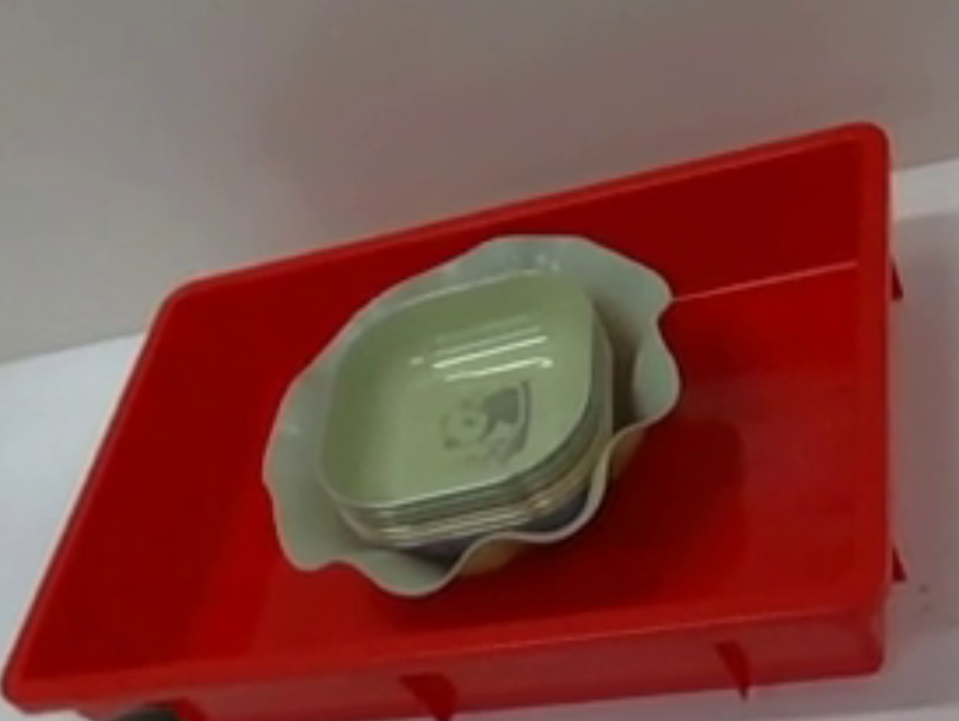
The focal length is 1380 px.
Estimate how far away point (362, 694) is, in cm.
63.1
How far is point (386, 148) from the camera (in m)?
0.798
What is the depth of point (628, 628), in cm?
54.0
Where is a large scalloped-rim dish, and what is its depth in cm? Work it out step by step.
Pixel: (624, 288)
Edges: (272, 493), (658, 337)
Size in pixels = sqrt((658 - 272)^2 + (493 - 337)^2) = 416 px
Physical size: about 20.8 cm
Distance from the camera = focal length * physical size / size in pixels = 1380 * 20.8 / 416 = 69.0 cm
